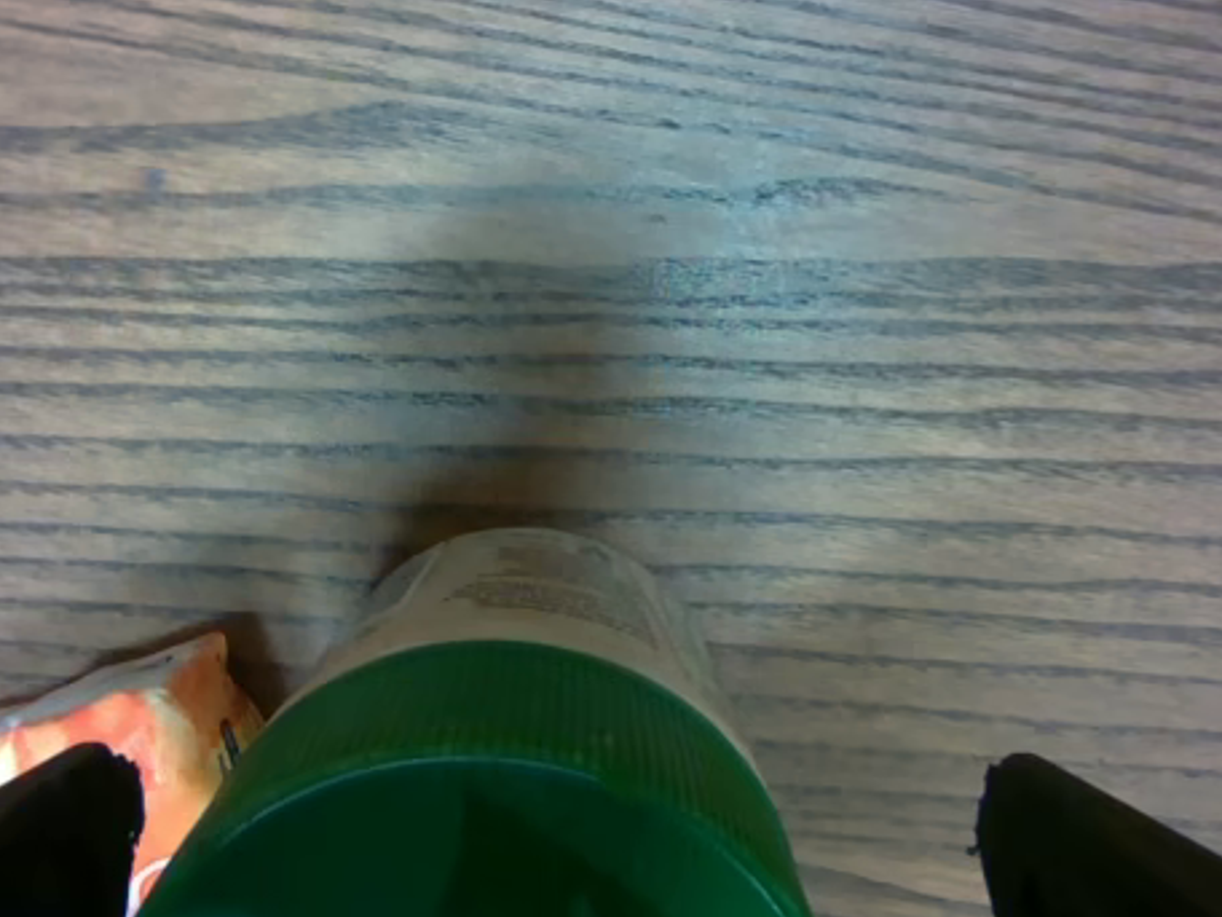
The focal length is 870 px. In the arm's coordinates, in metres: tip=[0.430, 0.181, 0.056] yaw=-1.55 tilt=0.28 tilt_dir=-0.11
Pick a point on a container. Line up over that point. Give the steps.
Container: at (491, 803)
Spot straight below the gripper: (575, 795)
Gap right in the picture ≈ -0.008 m
Gap up in the picture ≈ 0.012 m
Picture right, in the arm's axes = (cos(yaw), sin(yaw)) = (cos(-1.55), sin(-1.55)) = (0.021, -1.000)
Picture up, in the arm's axes = (-sin(yaw), cos(yaw)) = (1.000, 0.021)
Move = gap right × picture right + gap up × picture up = -0.008 × (0.021, -1.000) + 0.012 × (1.000, 0.021) = (0.012, 0.008) m
Goal = tip + move = (0.430, 0.181) + (0.012, 0.008) = (0.442, 0.189) m
Length of the move = √(0.012² + 0.008²) = 0.014 m
Already lined up (within 0.02 m)? 0.014 < 0.02, so yes
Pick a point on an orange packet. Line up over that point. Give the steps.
Orange packet: at (159, 706)
Spot straight below the gripper: (575, 795)
Gap right in the picture ≈ -0.061 m
Gap up in the picture ≈ -0.005 m, after correcting for the viewing angle (in raw pixels, the point is above the landing spot)
Picture right, in the arm's axes = (cos(yaw), sin(yaw)) = (cos(-1.55), sin(-1.55)) = (0.021, -1.000)
Picture up, in the arm's axes = (-sin(yaw), cos(yaw)) = (1.000, 0.021)
Move = gap right × picture right + gap up × picture up = -0.061 × (0.021, -1.000) + (-0.005) × (1.000, 0.021) = (-0.006, 0.061) m
Goal = tip + move = (0.430, 0.181) + (-0.006, 0.061) = (0.424, 0.242) m
Length of the move = √((-0.006)² + 0.061²) = 0.061 m
Already lined up (within 0.02 m)? 0.061 ≥ 0.02, so no
